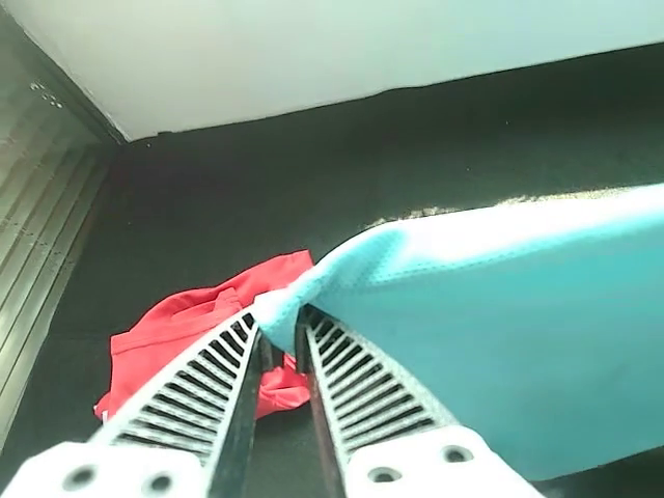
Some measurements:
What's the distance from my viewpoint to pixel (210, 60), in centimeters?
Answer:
About 61 centimeters
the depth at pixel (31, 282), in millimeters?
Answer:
About 593 millimeters
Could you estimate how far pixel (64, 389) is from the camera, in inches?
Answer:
About 20 inches
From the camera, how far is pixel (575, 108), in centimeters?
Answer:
About 51 centimeters
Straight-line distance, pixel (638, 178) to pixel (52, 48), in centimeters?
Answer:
About 70 centimeters
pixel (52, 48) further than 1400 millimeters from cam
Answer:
No
